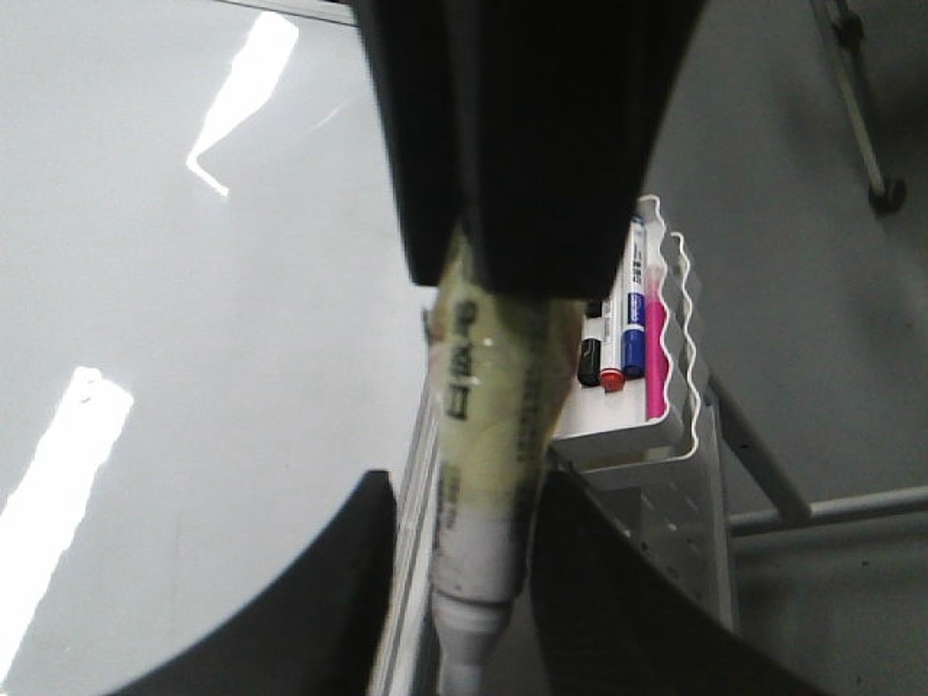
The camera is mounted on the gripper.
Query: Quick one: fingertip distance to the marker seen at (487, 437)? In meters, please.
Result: Looks like 0.021 m.
